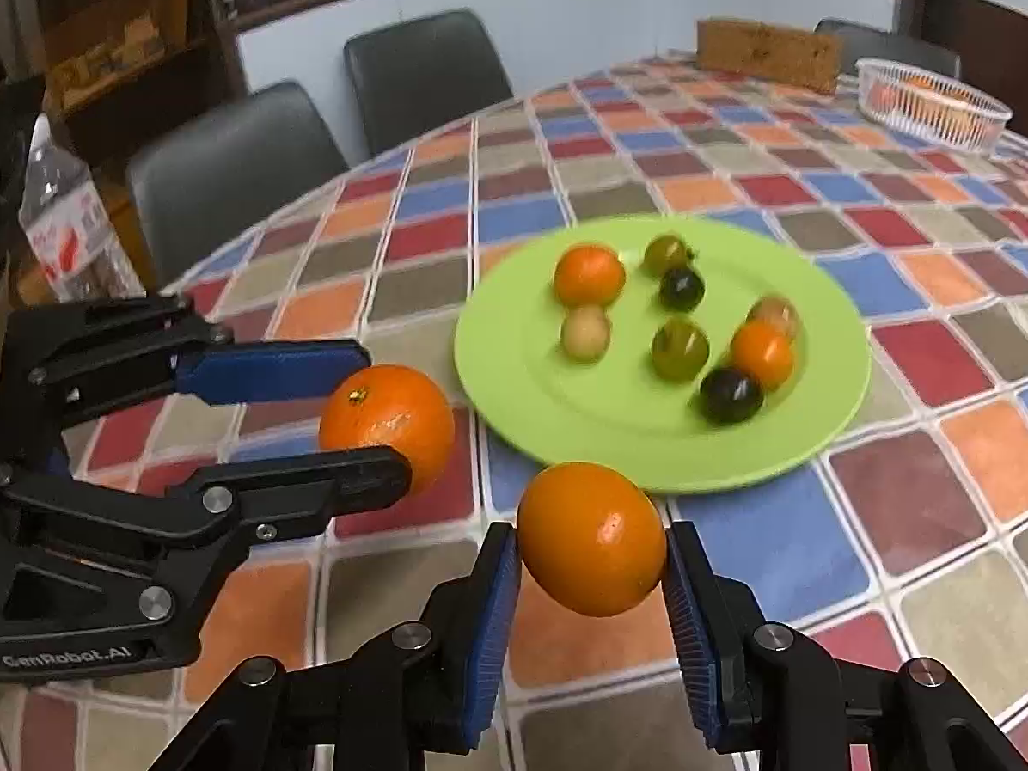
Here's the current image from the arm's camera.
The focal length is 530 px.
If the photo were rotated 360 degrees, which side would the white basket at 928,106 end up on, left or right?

right

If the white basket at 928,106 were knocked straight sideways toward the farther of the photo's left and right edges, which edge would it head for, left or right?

left

